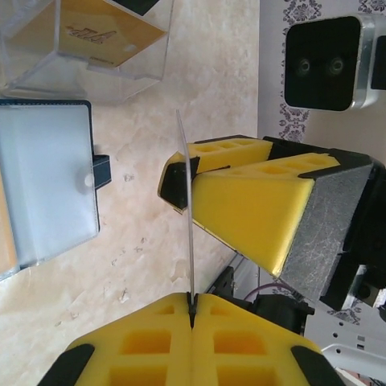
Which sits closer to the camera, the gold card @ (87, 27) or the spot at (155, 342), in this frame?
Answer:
the spot at (155, 342)
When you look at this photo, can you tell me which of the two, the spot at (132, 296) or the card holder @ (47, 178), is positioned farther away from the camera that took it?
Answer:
the spot at (132, 296)
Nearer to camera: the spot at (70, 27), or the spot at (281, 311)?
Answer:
the spot at (70, 27)
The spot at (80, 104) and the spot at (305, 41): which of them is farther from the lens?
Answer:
the spot at (80, 104)
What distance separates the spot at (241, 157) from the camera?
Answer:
14.5 cm
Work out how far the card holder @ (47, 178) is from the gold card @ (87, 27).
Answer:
9.3 cm
